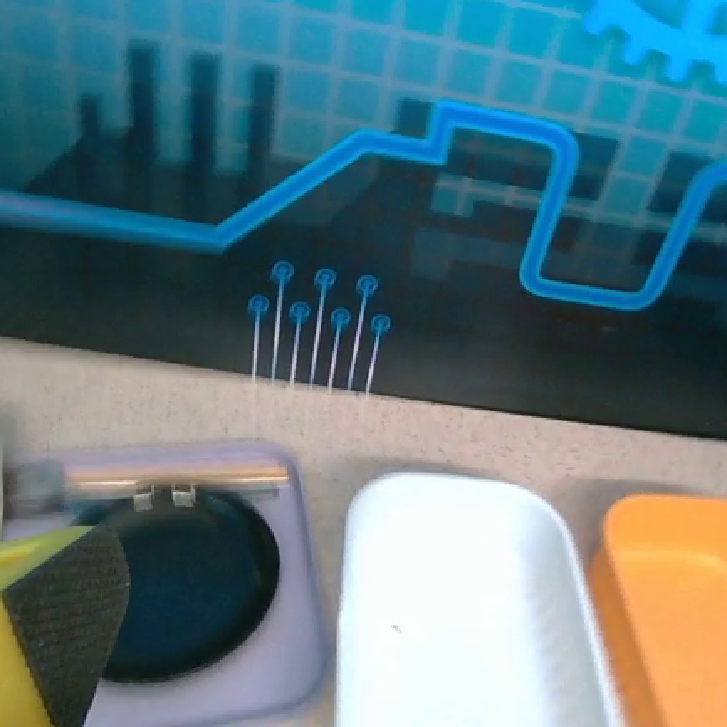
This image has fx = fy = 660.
- to reach the white rounded shallow plastic tub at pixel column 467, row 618 the gripper should move how much each direction in its frame
- 2.3 cm right, then 33.3 cm down, then 25.7 cm forward
